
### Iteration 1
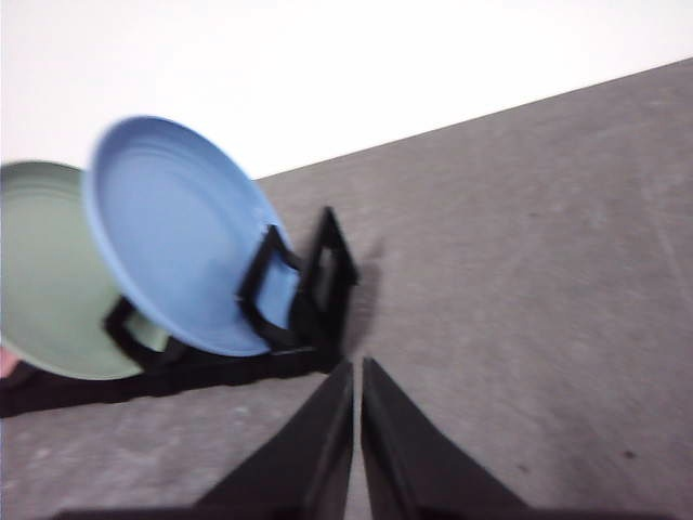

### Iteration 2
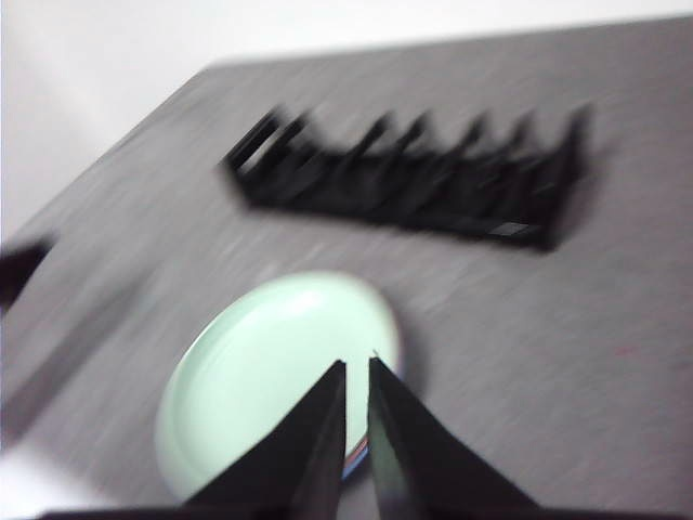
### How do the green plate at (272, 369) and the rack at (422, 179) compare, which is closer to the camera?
the green plate

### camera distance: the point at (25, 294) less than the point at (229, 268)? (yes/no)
no

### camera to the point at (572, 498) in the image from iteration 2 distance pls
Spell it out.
twelve inches

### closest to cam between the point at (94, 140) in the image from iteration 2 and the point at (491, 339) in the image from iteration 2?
the point at (491, 339) in the image from iteration 2

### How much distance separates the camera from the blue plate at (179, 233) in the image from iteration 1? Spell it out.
fifteen inches

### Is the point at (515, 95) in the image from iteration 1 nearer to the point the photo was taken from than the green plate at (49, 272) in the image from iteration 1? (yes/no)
no

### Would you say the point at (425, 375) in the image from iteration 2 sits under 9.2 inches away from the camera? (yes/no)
no

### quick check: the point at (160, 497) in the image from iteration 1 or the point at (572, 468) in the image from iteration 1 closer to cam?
the point at (572, 468) in the image from iteration 1

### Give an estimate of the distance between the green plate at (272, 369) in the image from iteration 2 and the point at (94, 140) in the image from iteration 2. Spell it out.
fifty-seven inches

